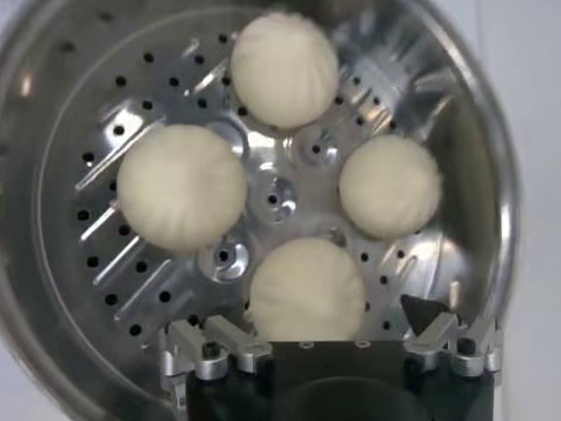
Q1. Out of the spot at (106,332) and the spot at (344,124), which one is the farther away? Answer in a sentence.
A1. The spot at (344,124) is the farther one.

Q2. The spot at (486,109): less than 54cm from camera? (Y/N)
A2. Y.

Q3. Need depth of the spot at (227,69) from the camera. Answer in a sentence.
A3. I'd say 27.8cm.

